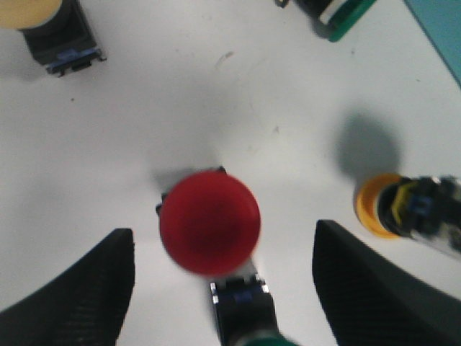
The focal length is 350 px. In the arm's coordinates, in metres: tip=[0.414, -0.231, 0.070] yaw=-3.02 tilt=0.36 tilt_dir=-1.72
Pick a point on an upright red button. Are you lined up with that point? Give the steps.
Upright red button: at (209, 222)
Where the gripper would land: (222, 243)
Error right in the picture ≈ -0.005 m
Error up in the picture ≈ 0.009 m
Picture right, in the arm's axes = (cos(yaw), sin(yaw)) = (cos(-3.02), sin(-3.02)) = (-0.993, -0.121)
Picture up, in the arm's axes = (-sin(yaw), cos(yaw)) = (0.121, -0.993)
Move = error right * picture right + error up * picture up = -0.005 * (-0.993, -0.121) + 0.009 * (0.121, -0.993) = (0.006, -0.008) m
Target = tip + move = (0.414, -0.231) + (0.006, -0.008) = (0.420, -0.239) m
Distance to move = sqrt(0.006^2 + (-0.008)^2) = 0.010 m
Lined up (within 0.02 m)? 0.010 < 0.02, so yes
